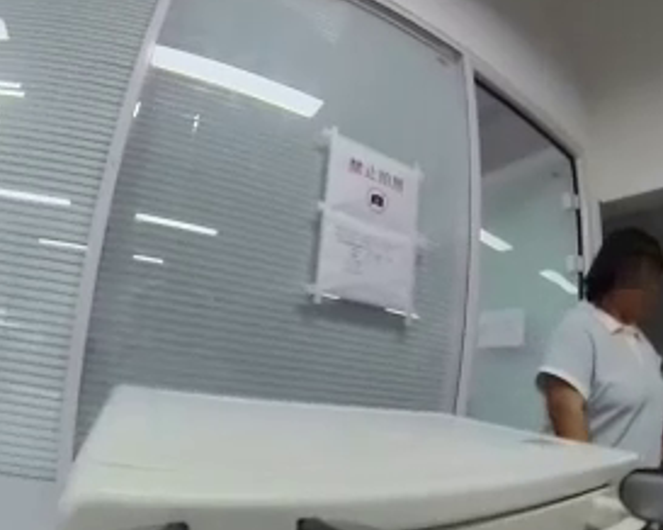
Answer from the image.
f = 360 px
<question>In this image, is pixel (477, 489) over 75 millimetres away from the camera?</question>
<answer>Yes</answer>
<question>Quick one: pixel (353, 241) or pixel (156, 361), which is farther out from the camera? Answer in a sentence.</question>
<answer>Of the two, pixel (156, 361) and pixel (353, 241), the farther is pixel (353, 241).</answer>
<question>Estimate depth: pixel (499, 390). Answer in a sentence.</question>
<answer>The scene depth at pixel (499, 390) is 1700 millimetres.</answer>
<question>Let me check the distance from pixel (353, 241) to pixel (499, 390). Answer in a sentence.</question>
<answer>The distance separating pixel (353, 241) and pixel (499, 390) is roughly 1226 millimetres.</answer>
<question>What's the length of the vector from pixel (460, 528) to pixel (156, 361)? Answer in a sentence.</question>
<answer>In the real scene, pixel (460, 528) and pixel (156, 361) are separated by 710 millimetres, point to point.</answer>
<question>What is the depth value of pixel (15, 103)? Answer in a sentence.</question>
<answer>Measured from the camera, pixel (15, 103) is 629 millimetres away.</answer>
